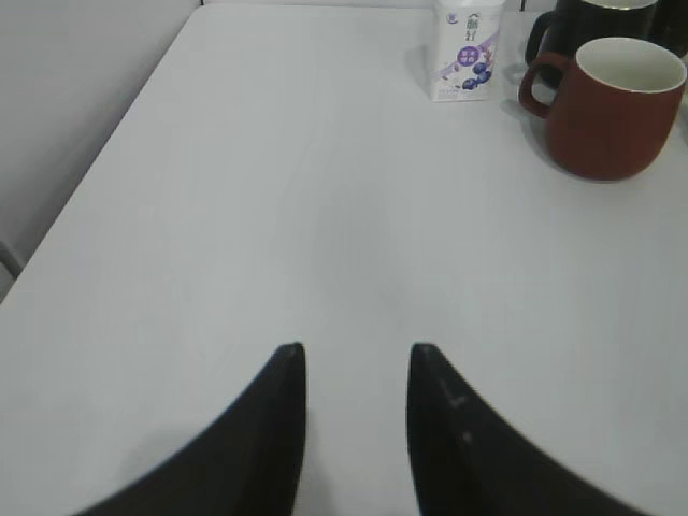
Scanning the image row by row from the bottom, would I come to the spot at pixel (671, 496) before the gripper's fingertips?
Yes.

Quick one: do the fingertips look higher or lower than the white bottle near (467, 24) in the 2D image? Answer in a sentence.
The fingertips are lower in the 2D image.

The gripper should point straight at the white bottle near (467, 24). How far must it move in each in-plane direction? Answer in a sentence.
Move 10.0 cm right and 8.4 cm up.

